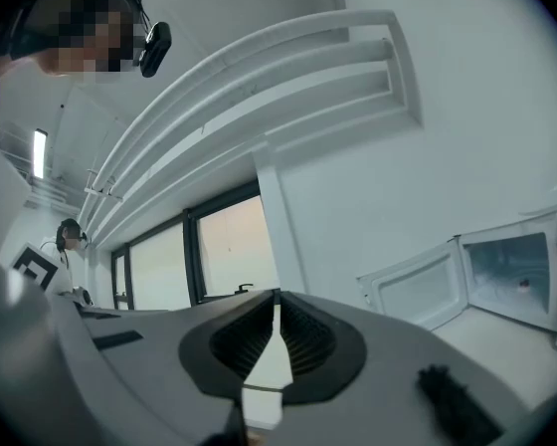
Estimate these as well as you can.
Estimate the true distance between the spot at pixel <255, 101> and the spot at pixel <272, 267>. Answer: 110.0 centimeters.
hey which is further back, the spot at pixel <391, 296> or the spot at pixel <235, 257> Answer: The spot at pixel <235, 257>.
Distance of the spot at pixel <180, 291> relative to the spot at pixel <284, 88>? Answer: 189.5 centimeters.
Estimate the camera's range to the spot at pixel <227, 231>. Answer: 120.7 centimeters.
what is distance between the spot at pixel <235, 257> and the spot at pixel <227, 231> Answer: 22.7 centimeters.
